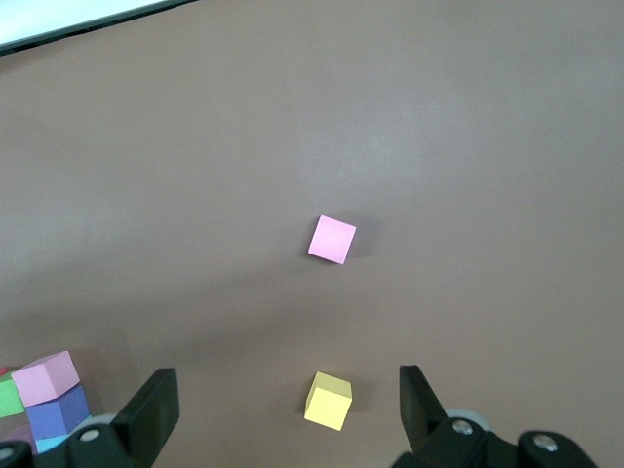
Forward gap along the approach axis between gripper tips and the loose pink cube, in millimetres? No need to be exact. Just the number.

432

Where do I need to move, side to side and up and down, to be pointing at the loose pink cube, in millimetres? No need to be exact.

44 to the right, 5 up

